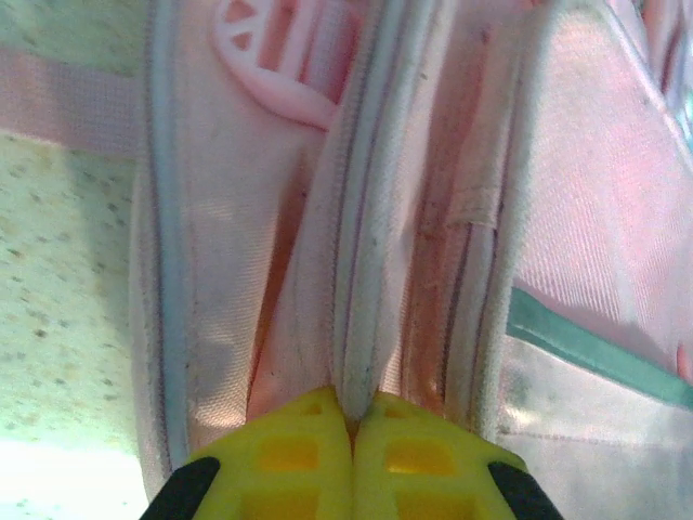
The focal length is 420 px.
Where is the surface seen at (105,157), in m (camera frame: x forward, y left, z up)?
(0.134, 0.077, 0.033)

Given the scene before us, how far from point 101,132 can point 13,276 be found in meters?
0.051

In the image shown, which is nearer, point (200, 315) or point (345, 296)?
point (345, 296)

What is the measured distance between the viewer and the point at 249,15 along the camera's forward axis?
12.9cm

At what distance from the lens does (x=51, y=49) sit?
0.122m

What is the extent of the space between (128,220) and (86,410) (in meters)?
0.067

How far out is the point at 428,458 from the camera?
2.74 inches

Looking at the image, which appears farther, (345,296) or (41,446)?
(41,446)

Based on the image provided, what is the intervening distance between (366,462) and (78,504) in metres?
0.141

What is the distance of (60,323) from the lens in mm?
135

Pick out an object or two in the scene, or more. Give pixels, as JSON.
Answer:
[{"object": "bag", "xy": [363, 271]}]

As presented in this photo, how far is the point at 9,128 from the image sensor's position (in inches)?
4.70

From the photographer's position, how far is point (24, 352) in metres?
0.131

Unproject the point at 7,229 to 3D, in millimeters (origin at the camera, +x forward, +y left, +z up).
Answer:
(123, 100, 9)

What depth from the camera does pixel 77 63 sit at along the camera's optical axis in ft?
0.413

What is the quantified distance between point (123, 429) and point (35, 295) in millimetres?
58

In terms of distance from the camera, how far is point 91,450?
147 millimetres

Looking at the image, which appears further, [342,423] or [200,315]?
[200,315]
